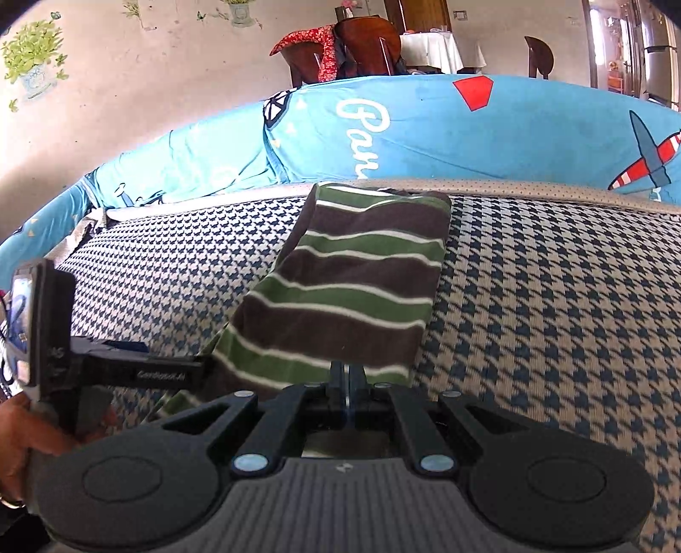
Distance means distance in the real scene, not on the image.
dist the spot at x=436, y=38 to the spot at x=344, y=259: 185.5 centimeters
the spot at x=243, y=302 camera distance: 28.7 centimeters
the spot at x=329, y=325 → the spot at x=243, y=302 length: 8.8 centimeters
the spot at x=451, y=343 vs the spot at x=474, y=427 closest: the spot at x=474, y=427
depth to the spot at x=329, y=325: 26.2 centimeters
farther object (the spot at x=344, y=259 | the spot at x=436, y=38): the spot at x=436, y=38
